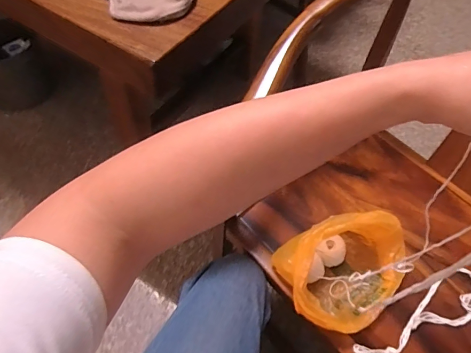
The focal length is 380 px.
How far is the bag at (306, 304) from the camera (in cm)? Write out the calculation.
Edge pixels: (272, 255), (405, 255)
Physical size: about 20.9 cm
Size in pixels = 405 - 272 = 133 px
Depth = focal length * physical size / size in pixels = 380 * 20.9 / 133 = 59.7 cm
